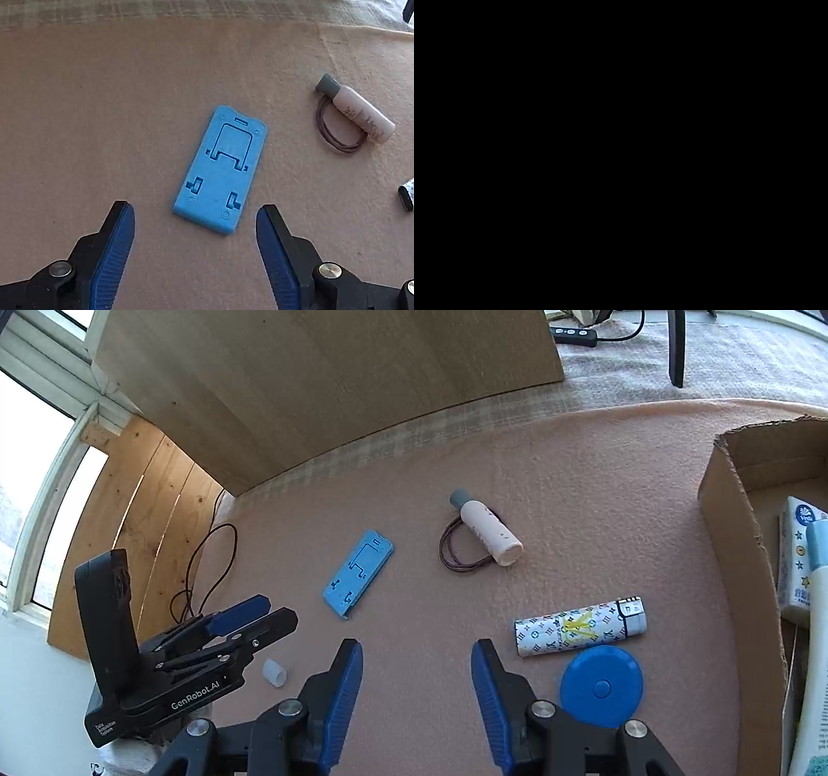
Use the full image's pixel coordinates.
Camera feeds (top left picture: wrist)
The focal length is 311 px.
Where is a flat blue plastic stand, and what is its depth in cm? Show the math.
Pixel: (222, 169)
Edges: (194, 157), (251, 182)
Size in pixels = √((251 - 194)² + (182 - 157)²) = 62 px
Actual size ≈ 3.7 cm
Distance = focal length · actual size / size in pixels = 311 · 3.7 / 62 = 18.6 cm
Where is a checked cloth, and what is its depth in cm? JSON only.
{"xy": [112, 5], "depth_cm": 23.3}
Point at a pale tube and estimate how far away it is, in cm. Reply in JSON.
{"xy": [357, 114], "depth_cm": 21.2}
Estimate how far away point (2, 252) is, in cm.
13.9
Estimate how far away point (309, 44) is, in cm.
25.4
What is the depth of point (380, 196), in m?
0.20
